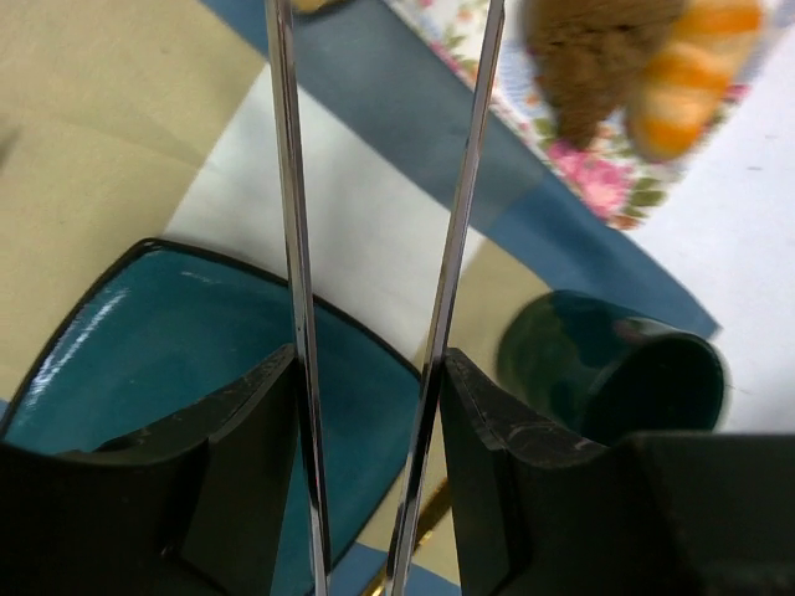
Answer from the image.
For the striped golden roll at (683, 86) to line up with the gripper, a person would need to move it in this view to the left.
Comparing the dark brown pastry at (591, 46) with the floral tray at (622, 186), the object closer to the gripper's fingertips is the dark brown pastry.
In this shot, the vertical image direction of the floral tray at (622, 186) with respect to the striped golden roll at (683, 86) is down.
